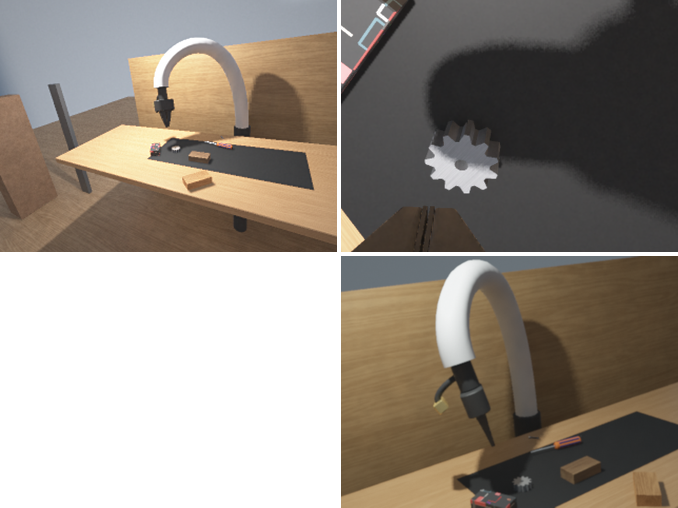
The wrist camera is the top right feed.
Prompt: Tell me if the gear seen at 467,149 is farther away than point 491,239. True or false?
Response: False.

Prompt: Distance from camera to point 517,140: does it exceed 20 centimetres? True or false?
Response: True.

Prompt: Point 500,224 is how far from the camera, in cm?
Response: 28.3 centimetres.

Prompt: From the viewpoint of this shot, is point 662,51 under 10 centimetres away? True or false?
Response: False.

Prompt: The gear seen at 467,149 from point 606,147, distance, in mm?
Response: 81 millimetres.

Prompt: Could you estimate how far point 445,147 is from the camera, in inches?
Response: 9.0 inches.

